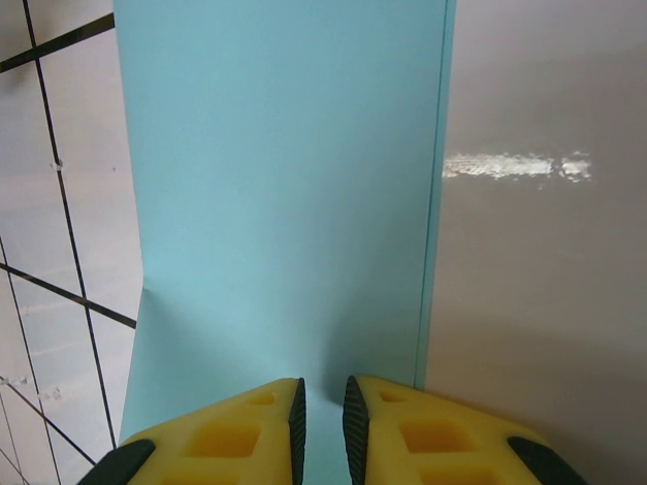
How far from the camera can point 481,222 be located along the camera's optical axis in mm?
68

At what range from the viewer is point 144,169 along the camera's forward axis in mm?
124

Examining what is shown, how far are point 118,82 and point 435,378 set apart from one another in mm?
121

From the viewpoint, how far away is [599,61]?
0.054m

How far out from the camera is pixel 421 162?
0.072 meters

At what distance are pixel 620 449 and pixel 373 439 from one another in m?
0.038

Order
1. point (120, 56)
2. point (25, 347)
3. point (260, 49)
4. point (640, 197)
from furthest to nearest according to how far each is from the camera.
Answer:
point (25, 347), point (120, 56), point (260, 49), point (640, 197)

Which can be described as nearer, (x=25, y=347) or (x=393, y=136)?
(x=393, y=136)

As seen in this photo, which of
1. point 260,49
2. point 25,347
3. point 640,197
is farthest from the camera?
point 25,347

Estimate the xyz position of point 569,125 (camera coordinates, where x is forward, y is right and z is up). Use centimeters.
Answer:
(5.7, 3.5, 1.7)

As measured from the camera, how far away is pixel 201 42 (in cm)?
9.8

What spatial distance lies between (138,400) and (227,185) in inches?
4.37

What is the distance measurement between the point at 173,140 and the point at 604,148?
3.90 inches

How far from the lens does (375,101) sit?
74mm

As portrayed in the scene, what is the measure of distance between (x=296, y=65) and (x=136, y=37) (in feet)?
0.192

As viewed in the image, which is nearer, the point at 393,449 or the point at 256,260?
the point at 393,449

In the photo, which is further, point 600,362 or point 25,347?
point 25,347

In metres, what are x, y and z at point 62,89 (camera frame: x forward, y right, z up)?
(0.144, -0.093, 0.055)

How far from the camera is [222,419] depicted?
0.229 ft

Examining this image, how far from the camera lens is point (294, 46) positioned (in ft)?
0.269

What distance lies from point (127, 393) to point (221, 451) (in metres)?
0.121

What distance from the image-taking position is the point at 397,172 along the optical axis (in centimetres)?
7.5

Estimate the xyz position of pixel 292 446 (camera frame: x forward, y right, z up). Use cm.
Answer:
(7.7, -0.6, -3.9)
